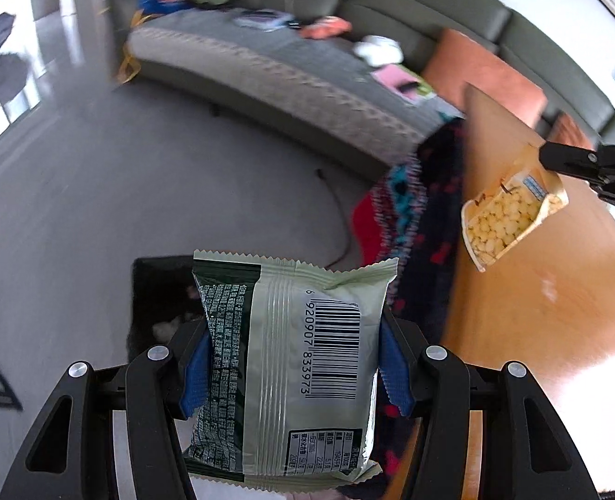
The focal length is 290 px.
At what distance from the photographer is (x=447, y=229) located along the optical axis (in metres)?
0.42

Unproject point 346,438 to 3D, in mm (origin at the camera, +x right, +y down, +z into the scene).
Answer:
(14, 68, 87)

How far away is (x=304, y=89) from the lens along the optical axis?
83.3cm

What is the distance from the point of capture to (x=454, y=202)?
1.433 ft

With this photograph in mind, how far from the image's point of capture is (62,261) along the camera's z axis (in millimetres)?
769

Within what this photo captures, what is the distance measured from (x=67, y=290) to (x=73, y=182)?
0.51 metres

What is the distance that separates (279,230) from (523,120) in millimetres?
1163

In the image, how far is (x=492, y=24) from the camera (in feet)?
2.66

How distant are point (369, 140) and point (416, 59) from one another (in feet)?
1.86

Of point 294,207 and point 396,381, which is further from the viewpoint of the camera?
point 294,207

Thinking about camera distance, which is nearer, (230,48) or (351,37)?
(230,48)

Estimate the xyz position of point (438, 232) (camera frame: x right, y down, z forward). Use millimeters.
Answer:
(224, -28, 454)

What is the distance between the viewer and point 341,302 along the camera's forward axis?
105mm

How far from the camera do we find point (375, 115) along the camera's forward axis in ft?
2.66

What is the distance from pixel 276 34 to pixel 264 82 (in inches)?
12.26

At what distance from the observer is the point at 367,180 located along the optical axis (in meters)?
1.23

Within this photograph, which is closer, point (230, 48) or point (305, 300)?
point (305, 300)
